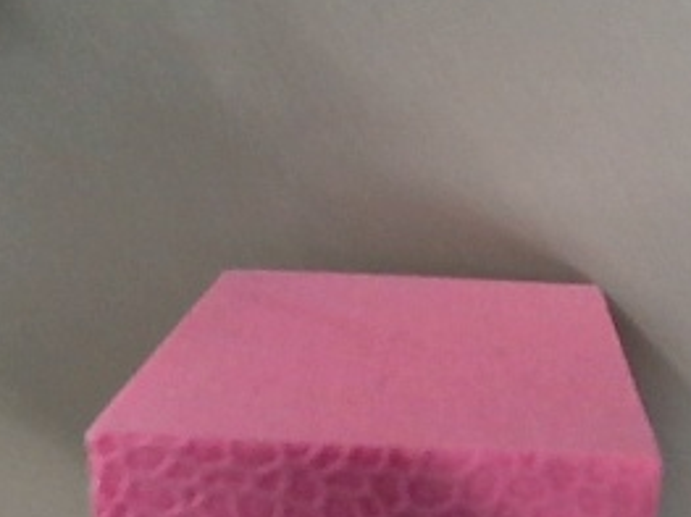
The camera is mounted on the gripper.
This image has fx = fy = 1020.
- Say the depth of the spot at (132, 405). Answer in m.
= 0.113
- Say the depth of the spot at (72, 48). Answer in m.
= 0.171
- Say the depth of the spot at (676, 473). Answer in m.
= 0.163
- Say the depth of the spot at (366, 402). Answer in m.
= 0.113
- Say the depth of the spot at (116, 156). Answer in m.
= 0.173
